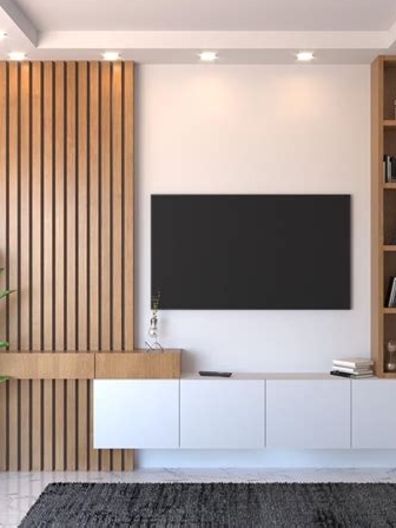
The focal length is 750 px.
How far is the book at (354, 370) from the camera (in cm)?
489.1
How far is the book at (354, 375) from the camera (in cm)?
489.8
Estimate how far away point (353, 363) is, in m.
4.906
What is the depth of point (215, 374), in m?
4.969
